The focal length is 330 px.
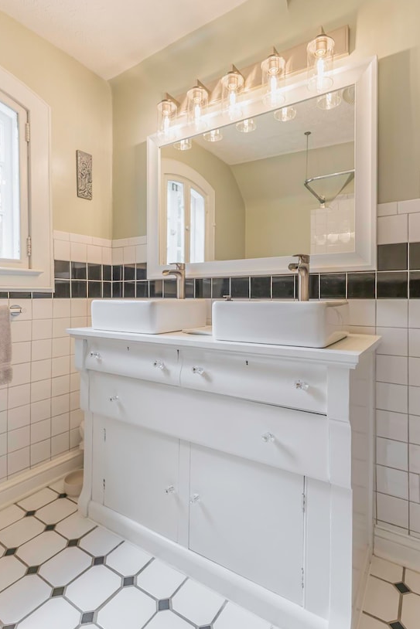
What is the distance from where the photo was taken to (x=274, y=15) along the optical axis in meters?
1.42

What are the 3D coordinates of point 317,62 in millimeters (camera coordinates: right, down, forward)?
(445, -1045, 1294)

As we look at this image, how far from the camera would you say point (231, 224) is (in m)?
1.60

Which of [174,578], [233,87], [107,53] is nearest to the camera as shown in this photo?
[174,578]

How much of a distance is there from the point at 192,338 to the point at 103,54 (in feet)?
5.87

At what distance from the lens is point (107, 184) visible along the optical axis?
6.86ft

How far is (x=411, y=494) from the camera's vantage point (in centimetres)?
126

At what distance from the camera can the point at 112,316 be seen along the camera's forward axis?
1.40 metres

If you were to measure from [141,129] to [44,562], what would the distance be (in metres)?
2.15

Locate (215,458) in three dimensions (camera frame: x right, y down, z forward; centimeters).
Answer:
(2, 49, 116)

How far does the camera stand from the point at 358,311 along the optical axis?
1317 millimetres

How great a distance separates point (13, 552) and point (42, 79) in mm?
2231

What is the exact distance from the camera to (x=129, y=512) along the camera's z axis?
142 cm

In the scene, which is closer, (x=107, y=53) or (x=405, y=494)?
(x=405, y=494)

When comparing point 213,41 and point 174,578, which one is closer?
point 174,578

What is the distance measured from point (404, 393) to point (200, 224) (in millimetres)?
1191

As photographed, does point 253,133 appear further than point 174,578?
Yes

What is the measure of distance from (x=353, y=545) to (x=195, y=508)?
0.53 meters

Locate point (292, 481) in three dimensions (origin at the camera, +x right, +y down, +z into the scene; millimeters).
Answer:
(249, 495, 1009)

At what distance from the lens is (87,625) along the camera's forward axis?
3.49 feet

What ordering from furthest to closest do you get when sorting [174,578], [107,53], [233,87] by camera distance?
[107,53] > [233,87] > [174,578]

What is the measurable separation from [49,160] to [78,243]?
1.53 feet

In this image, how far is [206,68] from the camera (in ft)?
5.37
